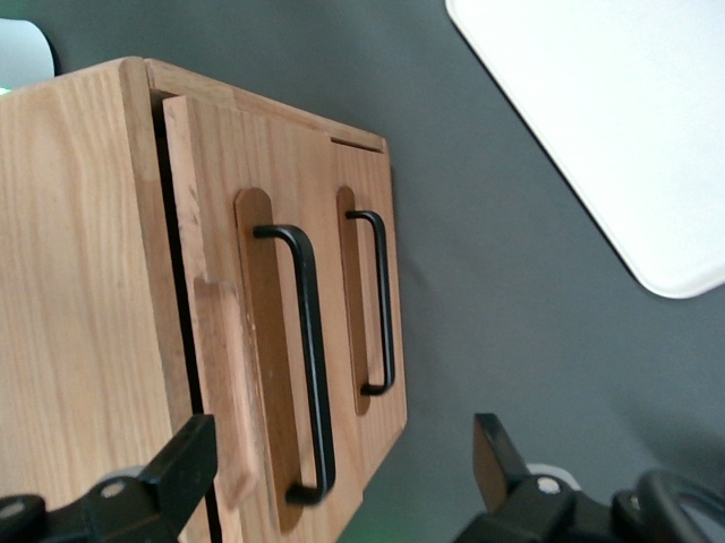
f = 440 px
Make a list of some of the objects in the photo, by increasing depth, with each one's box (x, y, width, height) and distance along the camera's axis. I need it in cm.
- wooden cabinet: [0, 58, 406, 485]; 22.1 cm
- white tray: [446, 0, 279, 298]; 39.4 cm

